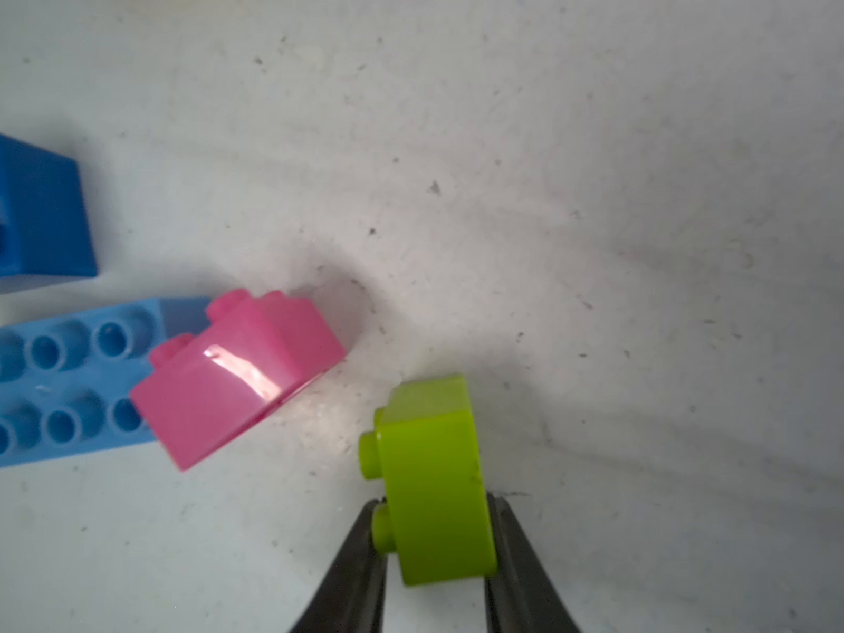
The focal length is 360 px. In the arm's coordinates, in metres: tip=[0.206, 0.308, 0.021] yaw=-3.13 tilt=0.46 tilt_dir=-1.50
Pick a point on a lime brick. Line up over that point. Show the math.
Lime brick: pixel (432, 471)
Going straight down, the gripper lands at: (439, 518)
Gap right in the image: about -0.002 m
Gap up in the image: about 0.021 m
Image right, in the arm's axes = (cos(yaw), sin(yaw)) = (cos(-3.13), sin(-3.13)) = (-1.000, -0.012)
Image up, in the arm's axes = (-sin(yaw), cos(yaw)) = (0.012, -1.000)
Move = gap right * image right + gap up * image up = -0.002 * (-1.000, -0.012) + 0.021 * (0.012, -1.000) = (0.002, -0.021) m
Goal = tip + move = (0.206, 0.308) + (0.002, -0.021) = (0.208, 0.287) m
Length of the move = sqrt(0.002^2 + (-0.021)^2) = 0.021 m
Lined up before the move (within 0.02 m)? 0.021 >= 0.02, so no
